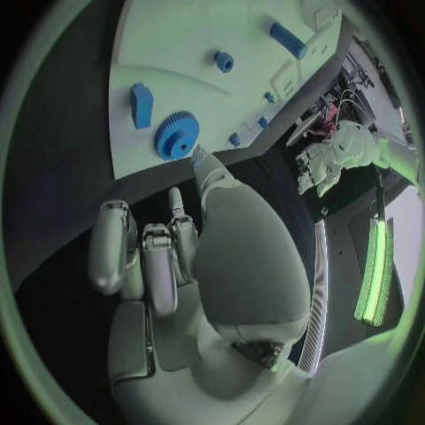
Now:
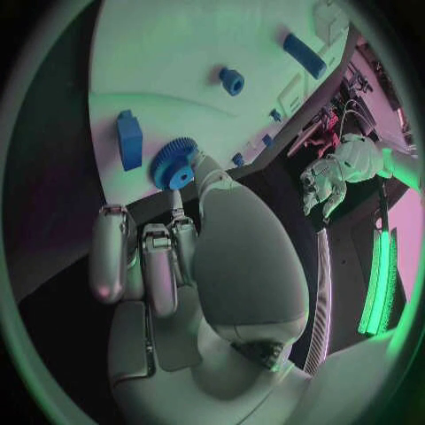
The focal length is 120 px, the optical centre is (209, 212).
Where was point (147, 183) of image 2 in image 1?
[151, 152]
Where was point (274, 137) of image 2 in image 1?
[270, 121]
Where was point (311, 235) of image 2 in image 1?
[309, 227]
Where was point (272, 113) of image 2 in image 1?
[266, 96]
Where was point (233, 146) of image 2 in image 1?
[229, 126]
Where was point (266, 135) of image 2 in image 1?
[262, 118]
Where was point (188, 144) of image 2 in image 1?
[188, 116]
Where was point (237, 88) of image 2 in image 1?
[228, 66]
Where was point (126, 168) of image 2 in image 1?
[138, 125]
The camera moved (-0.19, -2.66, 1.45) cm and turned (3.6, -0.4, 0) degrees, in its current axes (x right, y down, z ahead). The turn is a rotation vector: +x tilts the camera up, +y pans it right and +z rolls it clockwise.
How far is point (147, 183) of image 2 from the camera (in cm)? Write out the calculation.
In image 1: (151, 152)
Lens distortion: too large to triangulate
Depth ≈ 13.2 cm
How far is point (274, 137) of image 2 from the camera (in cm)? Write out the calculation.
In image 1: (270, 121)
Lens distortion: too large to triangulate
Depth ≈ 31.2 cm
